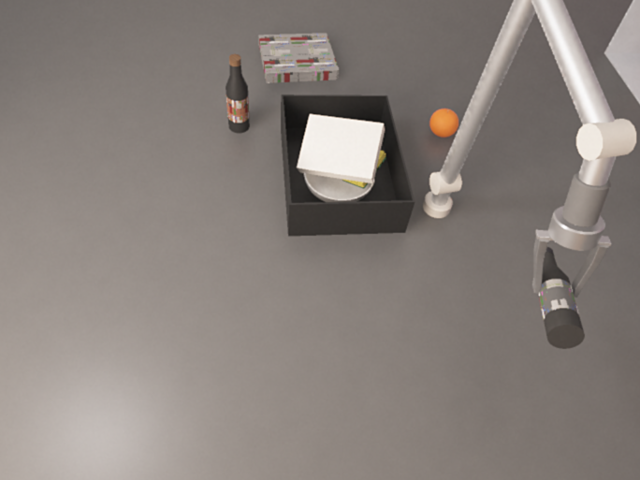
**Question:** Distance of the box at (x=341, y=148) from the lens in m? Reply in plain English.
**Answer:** It's about 1.37 m away.

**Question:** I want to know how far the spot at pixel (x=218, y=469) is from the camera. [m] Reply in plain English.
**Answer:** Depth: 1.02 m.

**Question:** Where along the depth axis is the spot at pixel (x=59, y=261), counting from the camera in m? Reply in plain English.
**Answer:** About 1.27 m from the camera.

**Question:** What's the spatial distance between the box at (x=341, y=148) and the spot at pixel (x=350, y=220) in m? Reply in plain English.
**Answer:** Somewhere around 0.19 m.

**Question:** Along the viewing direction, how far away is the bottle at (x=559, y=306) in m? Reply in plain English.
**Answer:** I'd say 0.94 m.

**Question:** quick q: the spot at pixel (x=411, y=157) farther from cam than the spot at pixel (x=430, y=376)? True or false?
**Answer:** true

